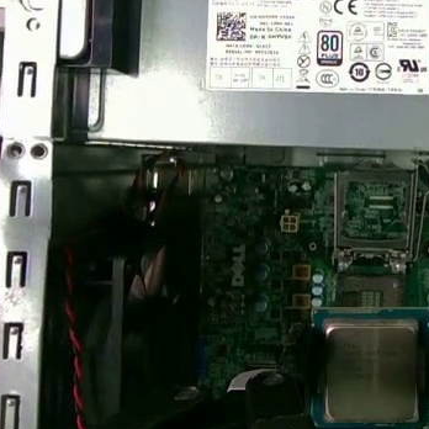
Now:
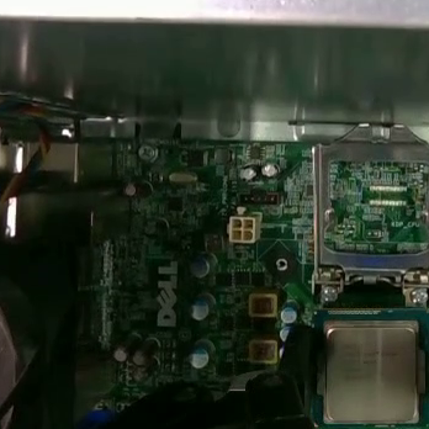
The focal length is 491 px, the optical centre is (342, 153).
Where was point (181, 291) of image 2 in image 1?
[248, 263]
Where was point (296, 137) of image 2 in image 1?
[321, 164]
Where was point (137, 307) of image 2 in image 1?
[219, 273]
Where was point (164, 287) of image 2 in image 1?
[236, 261]
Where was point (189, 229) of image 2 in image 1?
[252, 224]
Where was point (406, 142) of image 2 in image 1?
[391, 170]
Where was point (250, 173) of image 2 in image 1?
[294, 188]
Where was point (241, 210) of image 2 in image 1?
[287, 211]
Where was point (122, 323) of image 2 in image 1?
[210, 283]
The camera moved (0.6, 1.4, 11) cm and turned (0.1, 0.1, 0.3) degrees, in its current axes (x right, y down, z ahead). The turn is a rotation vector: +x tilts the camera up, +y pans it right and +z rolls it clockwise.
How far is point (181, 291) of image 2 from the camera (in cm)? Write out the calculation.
In image 1: (248, 263)
Lens distortion: small
Corrected for the turn = (248, 263) rotated by (-0.1, -0.1, -0.3) degrees = (248, 264)
Disparity in x = 248 − 181 = 67 px
Pixels from centre = 248 − 342 = -94 px
Depth = (focal length × move right − pixels from centre × move ahead) ÷ disparity = (491 × 0.6 − (-94) × 11) ÷ 67 = (294.6 − (-1034)) ÷ 67 = 1328.6 ÷ 67 = 19.8 cm
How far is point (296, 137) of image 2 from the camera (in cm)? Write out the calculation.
In image 1: (321, 164)
Lens distortion: small
Corrected for the turn = (321, 164) rotated by (-0.1, -0.1, -0.3) degrees = (320, 165)
Disparity in y = 165 − 137 = 28 px
Pixels from centre = 165 − 153 = 12 px
Depth = (focal length × move down − pixels from centre × move ahead) ÷ disparity = (491 × 1.4 − 12 × 11) ÷ 28 = (687.4 − 132) ÷ 28 = 555.4 ÷ 28 = 19.8 cm
